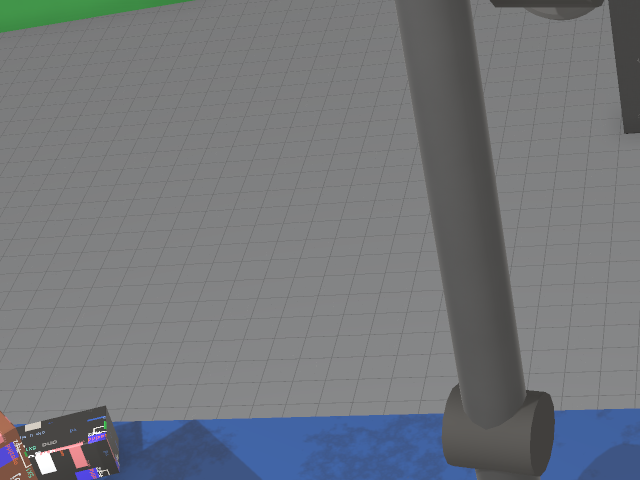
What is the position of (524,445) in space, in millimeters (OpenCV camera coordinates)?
(140, 140, 1125)

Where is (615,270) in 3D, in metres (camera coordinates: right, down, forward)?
(0.493, 0.051, 2.746)

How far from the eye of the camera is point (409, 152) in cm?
316.9

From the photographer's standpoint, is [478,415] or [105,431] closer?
[478,415]

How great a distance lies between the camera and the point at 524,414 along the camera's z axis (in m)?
1.129

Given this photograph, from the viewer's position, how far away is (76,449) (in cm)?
137.2

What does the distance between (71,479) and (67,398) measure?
4.608ft

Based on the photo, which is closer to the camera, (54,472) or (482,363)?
(482,363)

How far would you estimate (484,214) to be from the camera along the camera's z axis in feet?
3.440

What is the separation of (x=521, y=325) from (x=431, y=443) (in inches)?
53.57

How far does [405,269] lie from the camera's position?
2.870 metres

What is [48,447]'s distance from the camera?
137.6 cm

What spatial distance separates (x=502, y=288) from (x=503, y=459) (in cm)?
13.1

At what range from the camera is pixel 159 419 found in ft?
8.797

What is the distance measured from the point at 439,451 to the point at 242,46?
2418 millimetres

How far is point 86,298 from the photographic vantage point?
9.844 feet

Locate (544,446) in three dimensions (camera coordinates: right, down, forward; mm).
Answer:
(157, 145, 1155)

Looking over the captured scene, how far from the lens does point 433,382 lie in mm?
2614

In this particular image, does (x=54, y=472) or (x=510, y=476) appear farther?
(x=54, y=472)

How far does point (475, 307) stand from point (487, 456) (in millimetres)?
121

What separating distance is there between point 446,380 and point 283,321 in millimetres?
348
